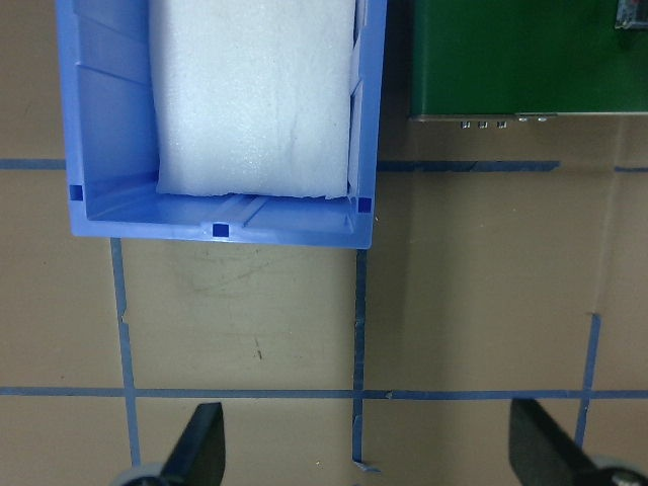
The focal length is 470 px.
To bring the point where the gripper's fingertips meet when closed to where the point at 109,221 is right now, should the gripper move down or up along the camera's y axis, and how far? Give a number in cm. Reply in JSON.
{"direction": "up", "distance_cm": 7.3}

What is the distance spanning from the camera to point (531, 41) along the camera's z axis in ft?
1.143

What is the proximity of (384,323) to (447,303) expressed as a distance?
0.066 m

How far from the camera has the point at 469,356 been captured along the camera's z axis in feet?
1.585

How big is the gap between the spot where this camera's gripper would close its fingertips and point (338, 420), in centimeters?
36.4

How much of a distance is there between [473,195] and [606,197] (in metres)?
0.128

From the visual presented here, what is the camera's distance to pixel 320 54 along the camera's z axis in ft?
1.268

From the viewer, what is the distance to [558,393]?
493 mm

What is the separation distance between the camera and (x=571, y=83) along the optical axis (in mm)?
354

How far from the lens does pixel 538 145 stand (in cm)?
43.6

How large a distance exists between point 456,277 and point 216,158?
0.255 meters

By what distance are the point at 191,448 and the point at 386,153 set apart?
359mm

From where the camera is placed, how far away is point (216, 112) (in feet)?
1.301

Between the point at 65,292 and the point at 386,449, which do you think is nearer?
the point at 65,292

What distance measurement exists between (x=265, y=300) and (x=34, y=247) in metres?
0.231

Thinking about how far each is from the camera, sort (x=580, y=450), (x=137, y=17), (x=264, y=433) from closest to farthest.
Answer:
1. (x=580, y=450)
2. (x=137, y=17)
3. (x=264, y=433)

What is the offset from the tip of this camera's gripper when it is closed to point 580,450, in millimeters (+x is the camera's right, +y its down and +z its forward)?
(50, -7, -46)

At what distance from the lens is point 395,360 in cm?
48.4

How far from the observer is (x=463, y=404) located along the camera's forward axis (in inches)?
19.51

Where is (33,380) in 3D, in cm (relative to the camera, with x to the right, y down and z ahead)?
(-30.7, 14.2, 49.0)

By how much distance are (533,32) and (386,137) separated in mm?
143

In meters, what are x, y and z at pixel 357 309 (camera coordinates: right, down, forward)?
(0.031, 0.065, 0.472)

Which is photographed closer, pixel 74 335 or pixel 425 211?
pixel 425 211

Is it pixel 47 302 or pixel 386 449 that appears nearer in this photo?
pixel 47 302

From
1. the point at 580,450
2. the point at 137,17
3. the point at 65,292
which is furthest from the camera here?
the point at 65,292

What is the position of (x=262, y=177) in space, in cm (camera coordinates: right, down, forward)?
(-5.6, -5.9, 40.9)

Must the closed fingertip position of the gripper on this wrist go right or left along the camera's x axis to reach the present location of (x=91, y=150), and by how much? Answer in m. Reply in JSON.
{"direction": "left", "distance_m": 0.170}
